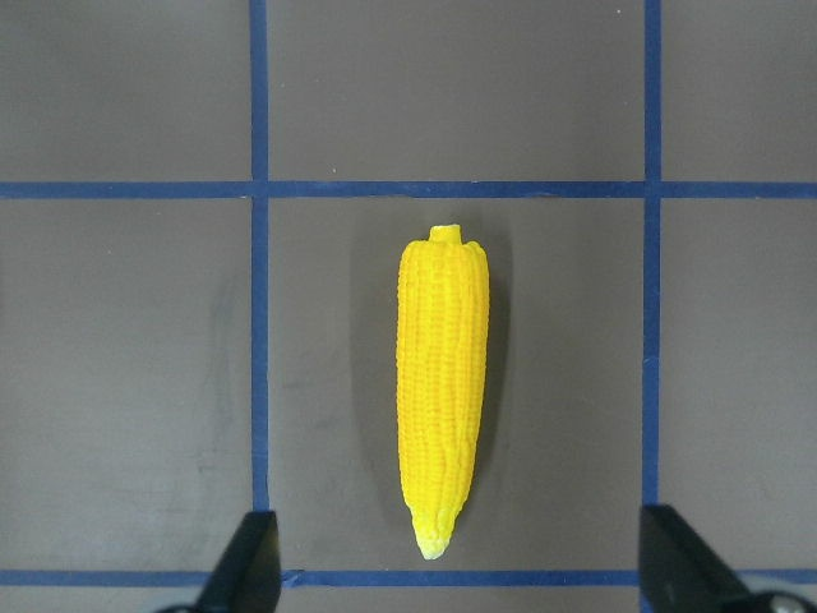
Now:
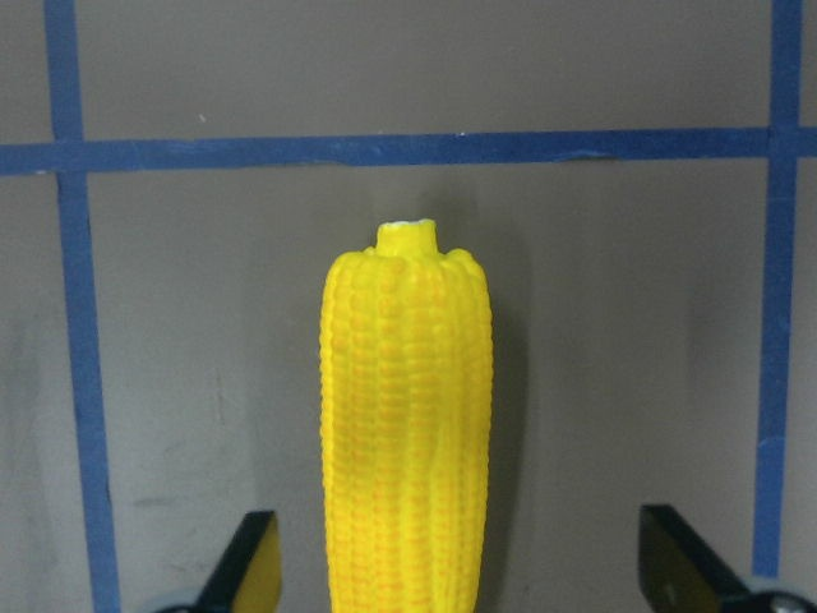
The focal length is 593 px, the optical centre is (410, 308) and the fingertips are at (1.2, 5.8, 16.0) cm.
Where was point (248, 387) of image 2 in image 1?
[350, 319]
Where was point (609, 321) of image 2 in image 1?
[555, 286]
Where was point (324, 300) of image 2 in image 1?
[403, 265]
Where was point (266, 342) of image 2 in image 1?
[362, 293]
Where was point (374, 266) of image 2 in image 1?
[430, 246]
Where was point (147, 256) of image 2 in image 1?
[298, 245]
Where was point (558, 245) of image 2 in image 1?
[527, 243]
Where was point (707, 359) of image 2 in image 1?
[612, 310]
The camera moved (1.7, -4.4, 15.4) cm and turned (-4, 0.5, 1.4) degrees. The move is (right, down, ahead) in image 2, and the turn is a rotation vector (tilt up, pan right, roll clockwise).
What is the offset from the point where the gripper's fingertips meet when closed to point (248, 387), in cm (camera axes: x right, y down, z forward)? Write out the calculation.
In image 1: (350, 319)
Lens distortion: small
Corrected for the turn = (350, 319) rotated by (4, -0.5, -1.4) degrees = (344, 279)
Disparity in y = 279 − 387 = -108 px
Pixels from centre = 279 − 308 = -29 px
Depth = (focal length × move down − pixels from centre × move ahead) ÷ disparity = (593 × (-4.4) − (-29) × 15.4) ÷ (-108) = (-2609.2 − (-446.6)) ÷ (-108) = -2162.6 ÷ (-108) = 20.0 cm
Right of the camera = (x − centre x) × depth ÷ focal length = (248 − 410) × 20.0 ÷ 593 = -5.5 cm
Down from the camera = (y − centre y) × depth ÷ focal length = (387 − 308) × 20.0 ÷ 593 = 2.7 cm
Offset = (right, down, depth) − fingertips = (-5.5, 2.7, 20.0) − (1.2, 5.8, 16.0) = (-6.7, -3.1, 4.0) cm
Would the fingertips close on that exact spot? no
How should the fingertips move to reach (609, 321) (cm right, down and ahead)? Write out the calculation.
In image 1: (555, 286)
Lens distortion: small
Corrected for the turn = (555, 286) rotated by (4, -0.5, -1.4) degrees = (549, 241)
Disparity in y = 241 − 321 = -80 px
Pixels from centre = 241 − 308 = -67 px
Depth = (focal length × move down − pixels from centre × move ahead) ÷ disparity = (593 × (-4.4) − (-67) × 15.4) ÷ (-80) = (-2609.2 − (-1031.8)) ÷ (-80) = -1577.4 ÷ (-80) = 19.7 cm
Right of the camera = (x − centre x) × depth ÷ focal length = (609 − 410) × 19.7 ÷ 593 = 6.6 cm
Down from the camera = (y − centre y) × depth ÷ focal length = (321 − 308) × 19.7 ÷ 593 = 0.4 cm
Offset = (right, down, depth) − fingertips = (6.6, 0.4, 19.7) − (1.2, 5.8, 16.0) = (5.4, -5.4, 3.7) cm
Would the fingertips close on that exact spot? no
